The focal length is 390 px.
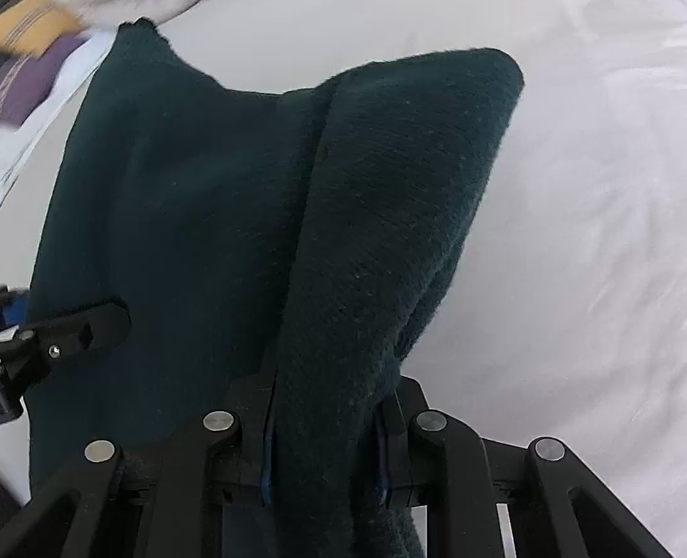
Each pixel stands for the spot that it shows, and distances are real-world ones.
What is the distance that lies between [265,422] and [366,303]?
0.118 feet

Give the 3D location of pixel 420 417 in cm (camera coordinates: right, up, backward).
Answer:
(1.7, -3.1, -8.1)

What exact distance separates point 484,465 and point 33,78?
1507 millimetres

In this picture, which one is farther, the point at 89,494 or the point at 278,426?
the point at 278,426

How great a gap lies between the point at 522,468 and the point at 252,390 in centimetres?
6.7

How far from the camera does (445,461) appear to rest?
0.070m

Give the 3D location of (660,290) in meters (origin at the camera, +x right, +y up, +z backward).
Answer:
(0.224, -0.013, -0.211)

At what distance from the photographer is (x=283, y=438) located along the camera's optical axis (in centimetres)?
8.4

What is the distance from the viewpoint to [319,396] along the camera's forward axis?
8.4 cm

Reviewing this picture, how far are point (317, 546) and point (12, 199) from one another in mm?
1087

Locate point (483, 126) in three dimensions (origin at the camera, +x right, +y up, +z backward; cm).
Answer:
(3.7, 3.9, -9.2)

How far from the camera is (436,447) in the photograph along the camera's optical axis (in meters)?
0.074

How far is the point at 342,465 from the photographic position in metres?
0.080

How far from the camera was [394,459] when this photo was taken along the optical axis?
0.073m

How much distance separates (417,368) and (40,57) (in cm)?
150.3

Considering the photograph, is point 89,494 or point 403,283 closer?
point 89,494

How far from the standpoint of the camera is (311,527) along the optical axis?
8.2 centimetres

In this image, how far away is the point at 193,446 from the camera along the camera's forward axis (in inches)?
2.85

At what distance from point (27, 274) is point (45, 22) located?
3.786ft

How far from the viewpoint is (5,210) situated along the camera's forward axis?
71.7 centimetres
